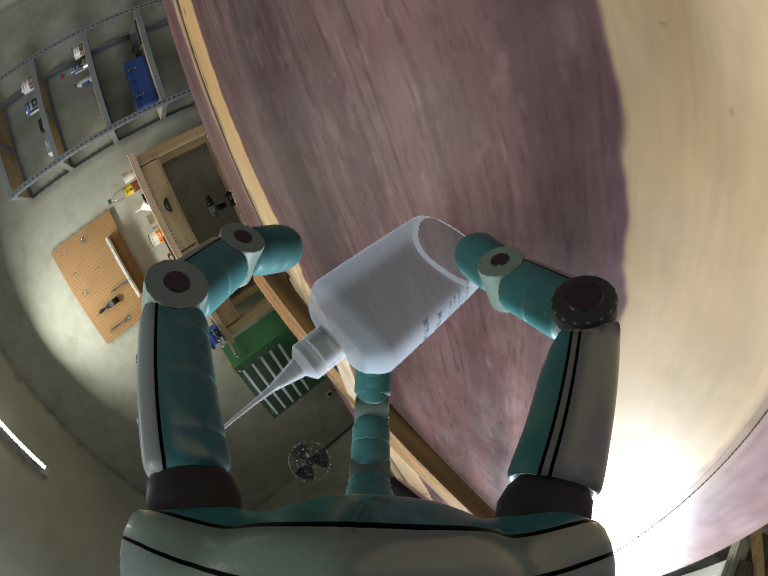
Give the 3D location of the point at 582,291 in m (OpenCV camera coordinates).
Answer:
(0.050, 0.001, 0.070)

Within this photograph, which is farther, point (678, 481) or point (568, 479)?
point (678, 481)

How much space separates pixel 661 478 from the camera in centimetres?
11.7

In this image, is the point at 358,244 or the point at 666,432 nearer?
the point at 666,432

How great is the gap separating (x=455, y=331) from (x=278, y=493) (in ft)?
13.993

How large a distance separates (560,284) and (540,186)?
1.91 inches

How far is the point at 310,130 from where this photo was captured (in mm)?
192

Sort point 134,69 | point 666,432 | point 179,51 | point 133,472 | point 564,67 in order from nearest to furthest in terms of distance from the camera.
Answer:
point 564,67 < point 666,432 < point 179,51 < point 134,69 < point 133,472

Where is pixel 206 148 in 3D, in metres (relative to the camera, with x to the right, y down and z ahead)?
(-1.475, -1.159, 2.217)

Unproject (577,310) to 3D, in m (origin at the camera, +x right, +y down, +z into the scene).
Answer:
(0.046, 0.005, 0.067)

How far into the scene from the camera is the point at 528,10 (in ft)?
0.222

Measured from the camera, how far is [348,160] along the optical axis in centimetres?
18.2

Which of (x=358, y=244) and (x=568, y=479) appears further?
(x=358, y=244)

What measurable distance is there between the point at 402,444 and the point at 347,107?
37.5cm

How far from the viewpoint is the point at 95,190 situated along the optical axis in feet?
5.521

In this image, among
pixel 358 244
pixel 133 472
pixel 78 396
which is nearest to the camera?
pixel 358 244

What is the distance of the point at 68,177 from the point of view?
4.903 feet

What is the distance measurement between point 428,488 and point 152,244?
7.894 feet

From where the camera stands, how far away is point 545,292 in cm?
7.8

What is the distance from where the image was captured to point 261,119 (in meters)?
0.231

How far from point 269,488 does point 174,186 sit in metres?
3.532

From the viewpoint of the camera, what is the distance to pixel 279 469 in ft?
10.990

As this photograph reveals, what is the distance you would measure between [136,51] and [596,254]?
295.6 cm
